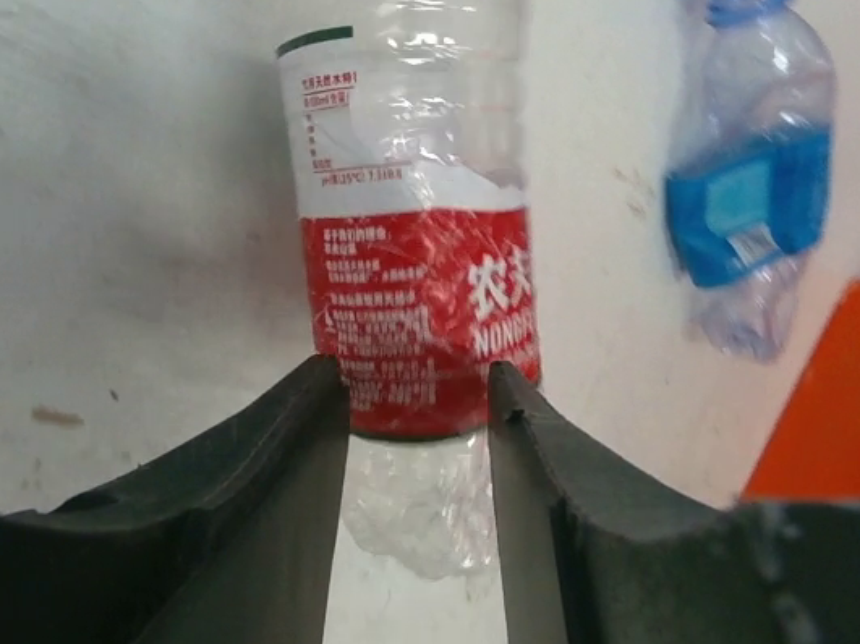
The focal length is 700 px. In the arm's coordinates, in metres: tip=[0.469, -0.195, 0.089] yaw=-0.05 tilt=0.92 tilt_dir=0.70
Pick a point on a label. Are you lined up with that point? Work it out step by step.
Label: pixel (413, 227)
Spot straight below the gripper: (412, 371)
Gap right in the picture ~ 0.000 m
Gap up in the picture ~ 0.032 m
Picture right, in the arm's axes = (cos(yaw), sin(yaw)) = (cos(-0.05), sin(-0.05)) = (0.999, -0.050)
Picture up, in the arm's axes = (-sin(yaw), cos(yaw)) = (0.050, 0.999)
Move = gap right * picture right + gap up * picture up = 0.000 * (0.999, -0.050) + 0.032 * (0.050, 0.999) = (0.002, 0.032) m
Target = tip + move = (0.469, -0.195) + (0.002, 0.032) = (0.471, -0.163) m
Distance to move = sqrt(0.002**2 + 0.032**2) = 0.032 m
Lined up (within 0.02 m)? 0.032 >= 0.02, so no
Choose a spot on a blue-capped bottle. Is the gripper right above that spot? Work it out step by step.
Blue-capped bottle: pixel (747, 190)
Spot straight below the gripper: (412, 371)
Gap right in the picture ~ 0.242 m
Gap up in the picture ~ 0.008 m
Picture right, in the arm's axes = (cos(yaw), sin(yaw)) = (cos(-0.05), sin(-0.05)) = (0.999, -0.050)
Picture up, in the arm's axes = (-sin(yaw), cos(yaw)) = (0.050, 0.999)
Move = gap right * picture right + gap up * picture up = 0.242 * (0.999, -0.050) + 0.008 * (0.050, 0.999) = (0.242, -0.004) m
Target = tip + move = (0.469, -0.195) + (0.242, -0.004) = (0.711, -0.199) m
Distance to move = sqrt(0.242**2 + (-0.004)**2) = 0.242 m
Lined up (within 0.02 m)? 0.242 >= 0.02, so no
